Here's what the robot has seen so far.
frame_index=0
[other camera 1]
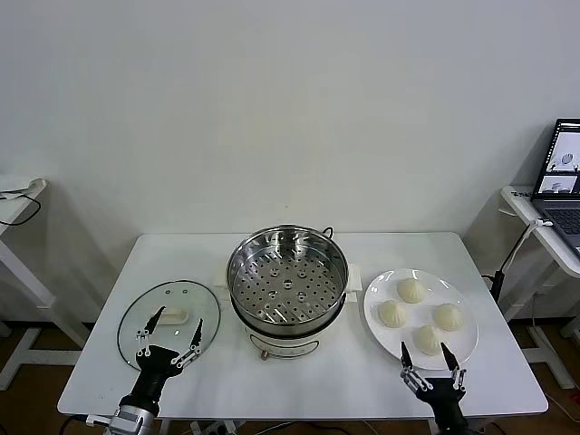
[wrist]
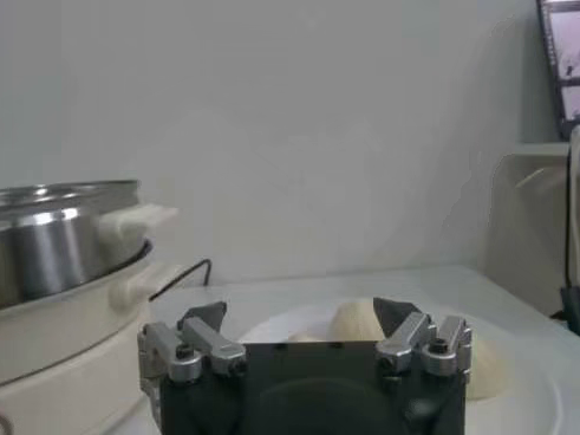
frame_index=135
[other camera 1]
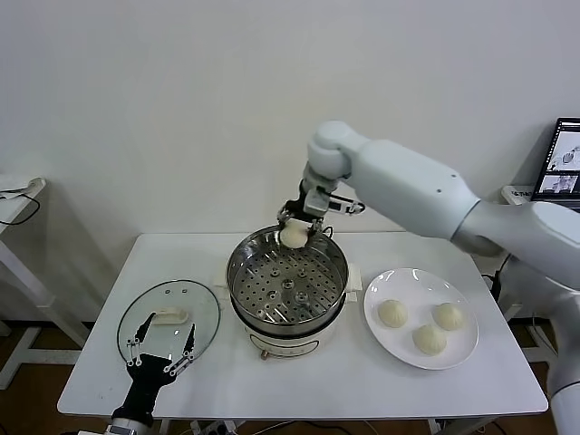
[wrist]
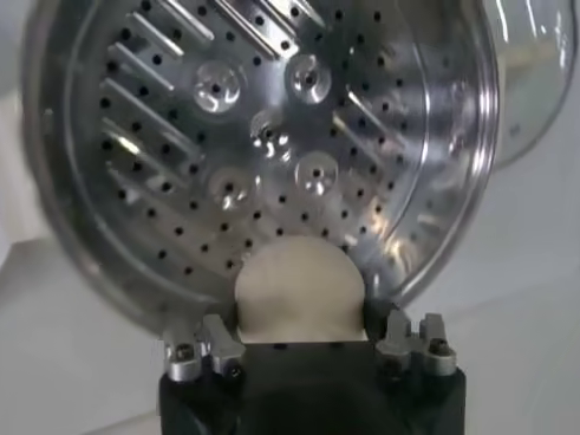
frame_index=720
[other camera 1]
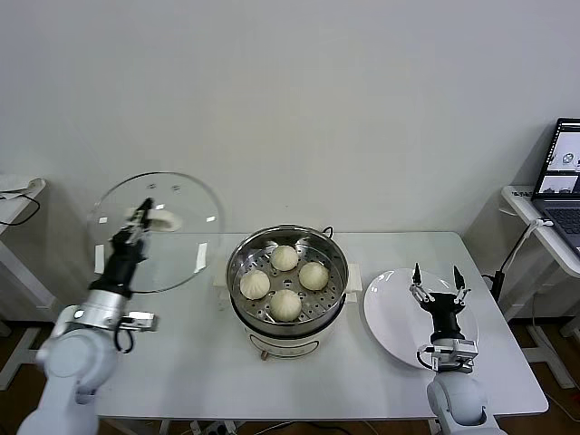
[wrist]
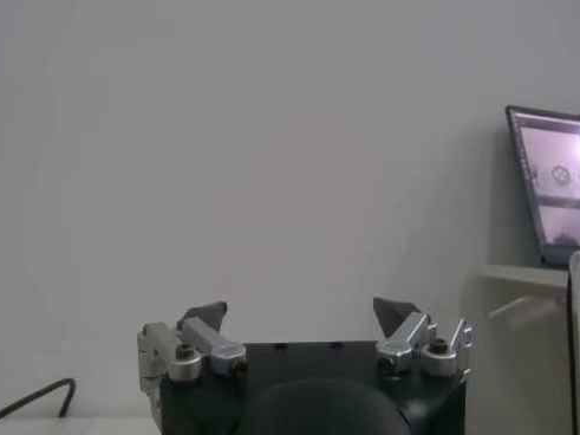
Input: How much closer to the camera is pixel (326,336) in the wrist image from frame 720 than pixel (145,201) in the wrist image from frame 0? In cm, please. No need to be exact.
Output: 13 cm.
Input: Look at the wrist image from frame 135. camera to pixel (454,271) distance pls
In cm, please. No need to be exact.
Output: Around 59 cm.
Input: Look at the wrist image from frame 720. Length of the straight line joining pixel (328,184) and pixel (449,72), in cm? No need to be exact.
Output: Around 28 cm.
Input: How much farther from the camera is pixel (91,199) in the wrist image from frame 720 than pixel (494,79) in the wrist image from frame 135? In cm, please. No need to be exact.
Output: 26 cm.
